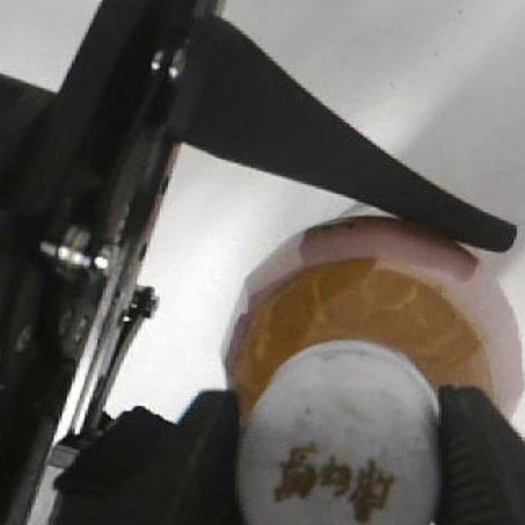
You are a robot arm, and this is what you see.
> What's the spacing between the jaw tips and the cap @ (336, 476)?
14 mm
